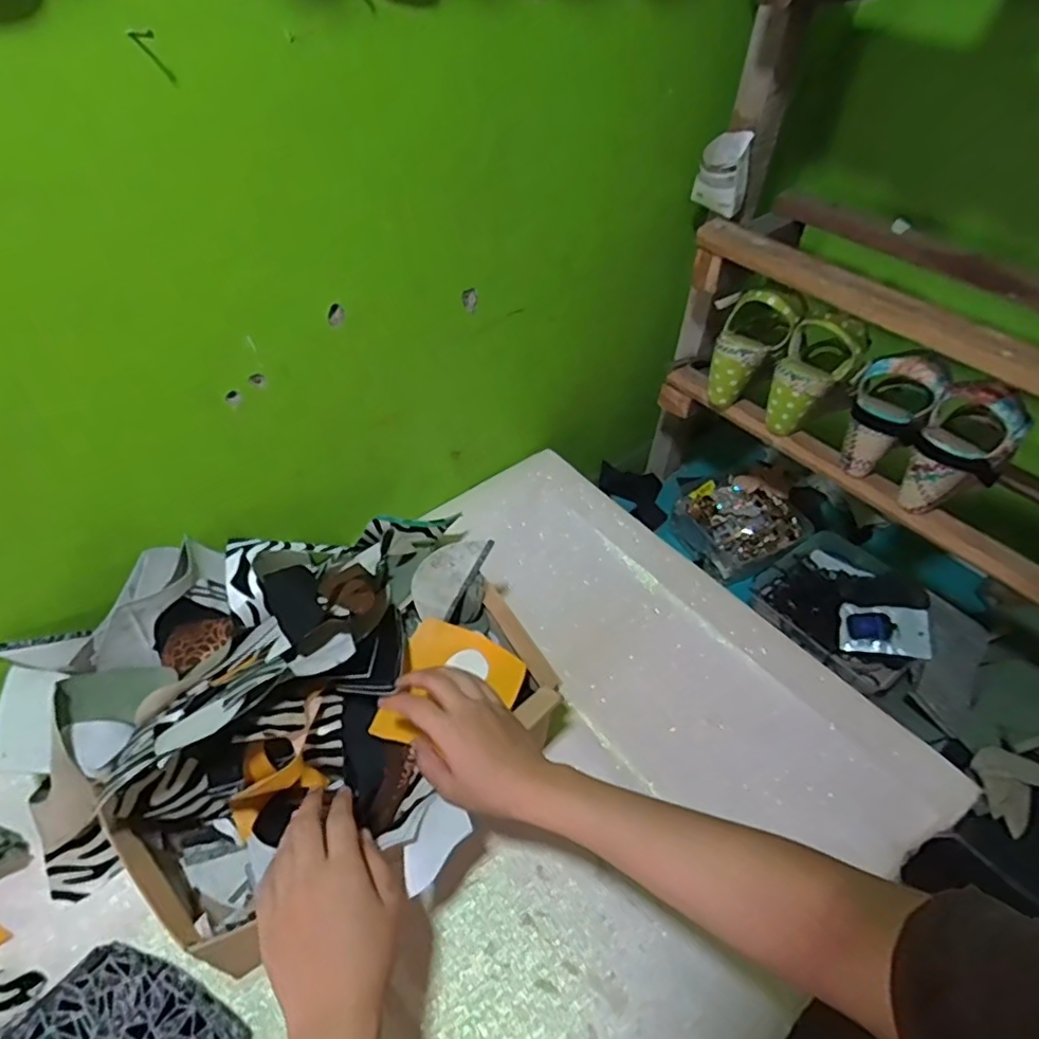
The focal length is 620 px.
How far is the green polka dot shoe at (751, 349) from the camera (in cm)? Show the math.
Edges: (781, 288), (714, 408)
Actual size across the view ≈ 17.0 cm
Size in pixels = √((781 - 714)² + (408 - 288)²) = 137 px
Distance from the camera = focal length · actual size / size in pixels = 620 · 17.0 / 137 = 76.9 cm
